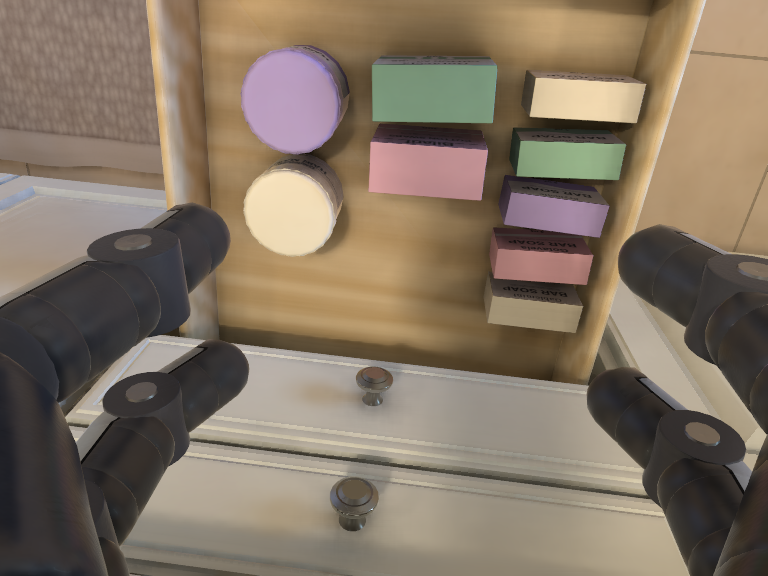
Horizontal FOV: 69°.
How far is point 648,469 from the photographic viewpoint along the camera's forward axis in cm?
12.2

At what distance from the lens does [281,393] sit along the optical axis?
480mm

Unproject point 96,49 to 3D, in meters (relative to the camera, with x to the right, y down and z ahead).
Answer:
(-0.489, -0.406, 0.958)

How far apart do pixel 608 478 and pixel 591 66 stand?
1.168ft

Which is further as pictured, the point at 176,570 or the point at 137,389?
the point at 176,570

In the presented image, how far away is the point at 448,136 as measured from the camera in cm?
51.3

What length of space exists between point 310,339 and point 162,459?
558mm

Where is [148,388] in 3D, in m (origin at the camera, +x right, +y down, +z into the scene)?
(-0.052, 0.022, 0.125)

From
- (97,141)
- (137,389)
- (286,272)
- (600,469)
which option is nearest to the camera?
(137,389)

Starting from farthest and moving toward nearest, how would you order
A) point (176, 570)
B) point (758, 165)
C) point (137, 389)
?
point (758, 165) → point (176, 570) → point (137, 389)

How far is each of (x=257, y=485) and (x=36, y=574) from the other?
1.204 ft

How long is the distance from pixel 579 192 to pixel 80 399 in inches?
19.12

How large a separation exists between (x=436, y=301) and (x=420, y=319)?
1.18 inches

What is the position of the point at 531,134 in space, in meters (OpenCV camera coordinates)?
(0.134, -0.140, 0.513)

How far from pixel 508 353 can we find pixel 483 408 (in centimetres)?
18.6

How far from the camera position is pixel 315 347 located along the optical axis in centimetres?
67.8

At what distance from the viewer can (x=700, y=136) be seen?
0.94 metres

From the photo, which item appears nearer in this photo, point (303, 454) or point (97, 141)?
point (303, 454)

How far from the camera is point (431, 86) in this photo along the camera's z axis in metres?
0.46

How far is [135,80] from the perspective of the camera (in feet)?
3.20

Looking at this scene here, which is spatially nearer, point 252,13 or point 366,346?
point 252,13

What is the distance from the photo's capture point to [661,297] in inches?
4.37

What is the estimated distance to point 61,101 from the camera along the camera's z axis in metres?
1.00
